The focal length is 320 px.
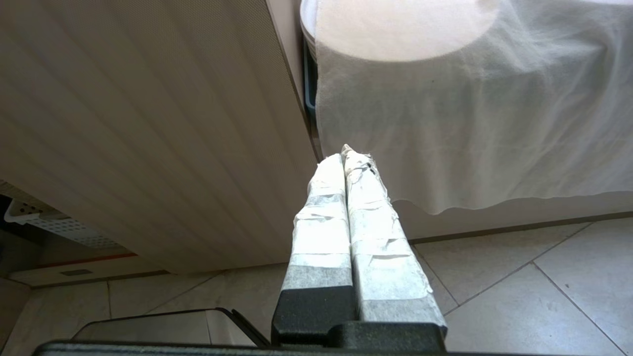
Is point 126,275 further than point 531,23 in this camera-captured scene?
Yes

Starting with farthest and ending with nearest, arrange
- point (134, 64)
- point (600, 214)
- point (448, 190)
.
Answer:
point (600, 214), point (448, 190), point (134, 64)

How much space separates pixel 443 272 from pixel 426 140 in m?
0.392

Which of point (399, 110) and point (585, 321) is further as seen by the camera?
point (585, 321)

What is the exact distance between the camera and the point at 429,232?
66.5 centimetres

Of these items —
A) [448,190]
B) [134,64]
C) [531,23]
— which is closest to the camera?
[134,64]

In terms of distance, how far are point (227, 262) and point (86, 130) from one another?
43.1 cm

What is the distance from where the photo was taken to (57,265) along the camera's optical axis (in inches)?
29.23

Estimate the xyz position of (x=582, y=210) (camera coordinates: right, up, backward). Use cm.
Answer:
(52.2, -6.5, -62.3)

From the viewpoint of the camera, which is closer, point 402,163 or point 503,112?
point 503,112

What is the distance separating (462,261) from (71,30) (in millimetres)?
735

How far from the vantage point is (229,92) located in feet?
1.032

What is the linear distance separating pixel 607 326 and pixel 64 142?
909mm

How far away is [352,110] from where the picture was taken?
37.5cm

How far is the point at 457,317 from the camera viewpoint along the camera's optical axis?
0.628 meters

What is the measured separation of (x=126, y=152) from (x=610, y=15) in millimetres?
580

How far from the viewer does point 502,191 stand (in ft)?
1.650

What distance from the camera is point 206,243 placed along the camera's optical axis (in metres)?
0.611

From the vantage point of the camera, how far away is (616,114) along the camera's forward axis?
0.410 meters

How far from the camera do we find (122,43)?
0.263 metres

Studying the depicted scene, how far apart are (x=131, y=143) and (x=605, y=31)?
0.556m

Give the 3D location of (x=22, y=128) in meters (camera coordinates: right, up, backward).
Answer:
(-0.323, 0.053, -0.338)

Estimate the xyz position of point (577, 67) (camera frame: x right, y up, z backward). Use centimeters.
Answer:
(29.8, 12.7, -36.2)
